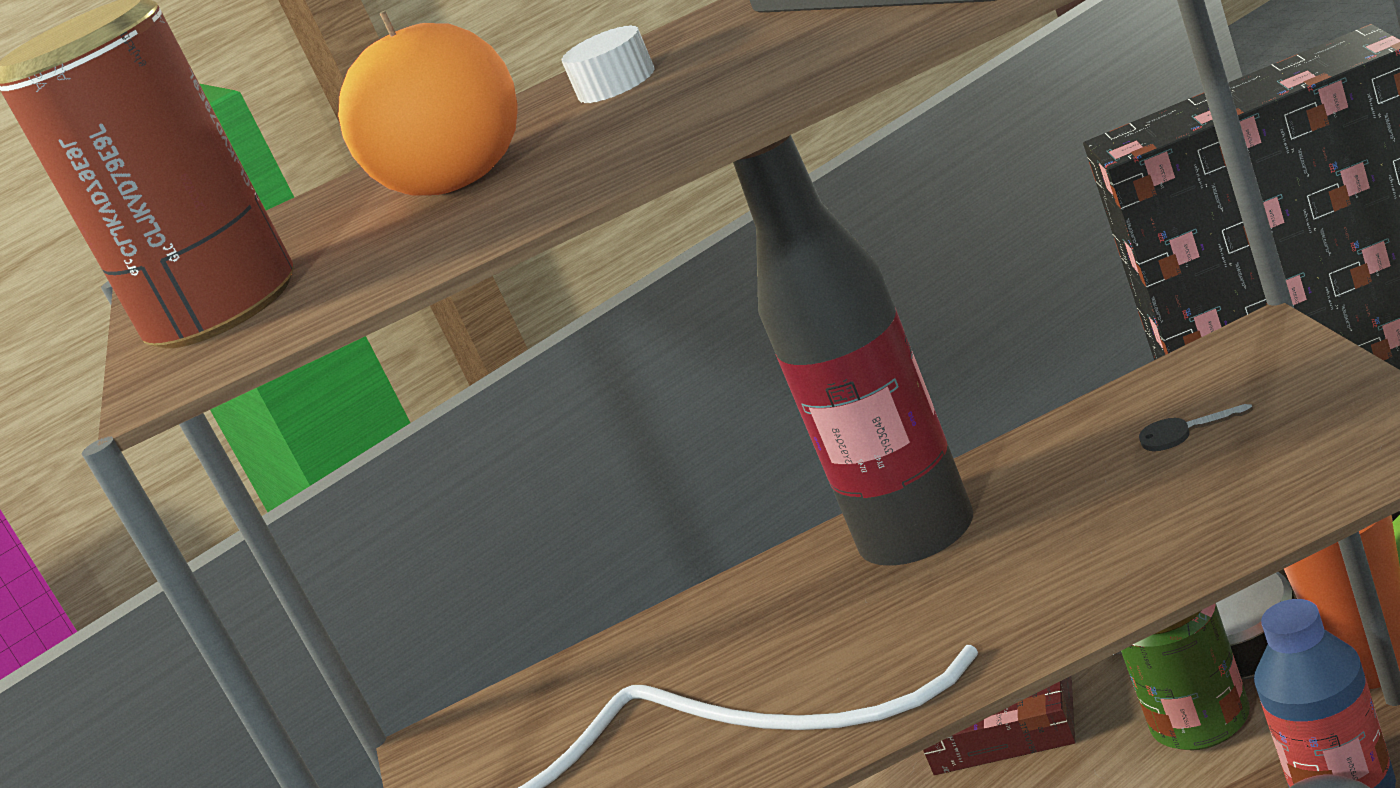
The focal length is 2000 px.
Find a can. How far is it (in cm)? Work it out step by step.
Location: (147, 172)
Endpoints: (65, 22), (227, 330)
Size in pixels = √((227 - 65)² + (330 - 22)²) = 348 px
Actual size ≈ 12.9 cm
Distance from the camera = focal length · actual size / size in pixels = 2000 · 12.9 / 348 = 74.1 cm
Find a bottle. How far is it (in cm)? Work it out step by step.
Location: (850, 368)
Endpoints: (784, 375), (902, 328)
Size in pixels = √((902 - 784)² + (375 - 328)²) = 127 px
Actual size ≈ 5.9 cm
Distance from the camera = focal length · actual size / size in pixels = 2000 · 5.9 / 127 = 92.9 cm
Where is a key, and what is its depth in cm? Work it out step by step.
Location: (1181, 429)
Endpoints: (1140, 440), (1247, 413)
Size in pixels = √((1247 - 1140)² + (440 - 413)²) = 110 px
Actual size ≈ 5.2 cm
Distance from the camera = focal length · actual size / size in pixels = 2000 · 5.2 / 110 = 94.5 cm
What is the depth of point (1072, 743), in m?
1.239
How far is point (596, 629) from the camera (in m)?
1.556
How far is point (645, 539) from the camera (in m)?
1.563
